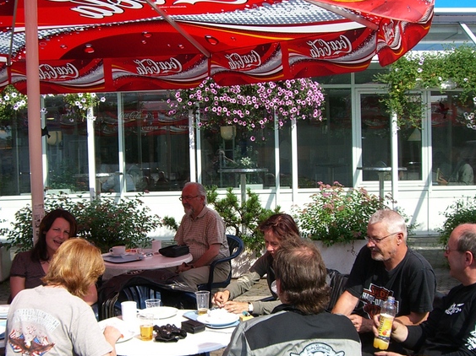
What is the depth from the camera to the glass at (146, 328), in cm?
347.4
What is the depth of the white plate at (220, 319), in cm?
377.9
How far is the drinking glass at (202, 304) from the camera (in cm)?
394.1
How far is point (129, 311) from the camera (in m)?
3.73
